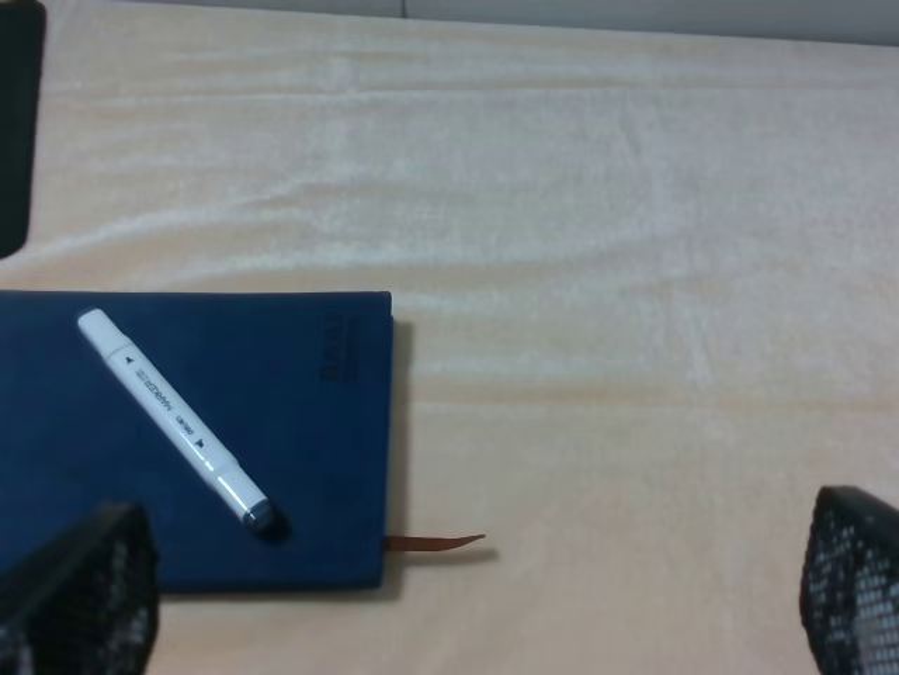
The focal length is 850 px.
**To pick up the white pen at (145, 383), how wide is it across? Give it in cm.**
~1.5 centimetres

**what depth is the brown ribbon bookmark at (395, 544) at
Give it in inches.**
~14.6 inches

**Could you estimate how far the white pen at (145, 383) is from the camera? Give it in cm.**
~39.4 centimetres

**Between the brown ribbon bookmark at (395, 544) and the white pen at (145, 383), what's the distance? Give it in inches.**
~5.4 inches

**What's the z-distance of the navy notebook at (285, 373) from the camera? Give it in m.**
~0.416 metres

